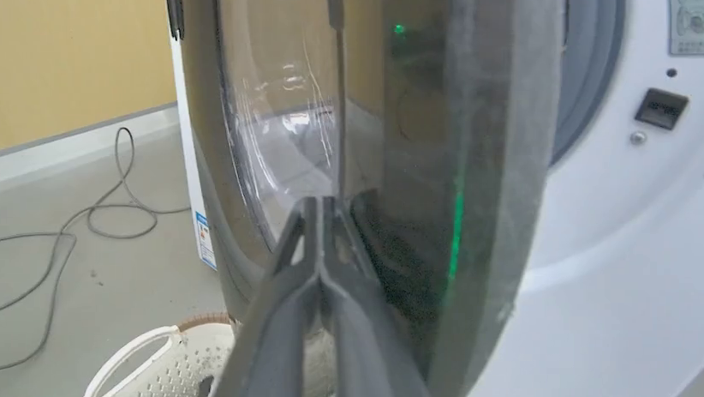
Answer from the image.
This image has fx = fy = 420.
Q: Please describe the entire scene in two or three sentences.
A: A white appliance with its rounded, tinted door standing open occupies much of the view, and the grey fingers of a gripper extend toward the door from below. A white perforated basket sits on the grey floor beneath the door. To the left, a dark cable lies in loose loops near a yellowish wall with a pale baseboard.
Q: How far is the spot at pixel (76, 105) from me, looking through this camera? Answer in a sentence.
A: The camera sees the spot at pixel (76, 105) at a depth of 93.8 cm.
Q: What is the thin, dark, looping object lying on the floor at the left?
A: A cable
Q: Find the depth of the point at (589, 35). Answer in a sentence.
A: From the lens, the point at (589, 35) is about 27.5 cm away.
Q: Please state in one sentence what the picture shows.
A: A grey gripper is positioned in front of the open, transparent door of a white front-loading machine that resembles a washing machine.
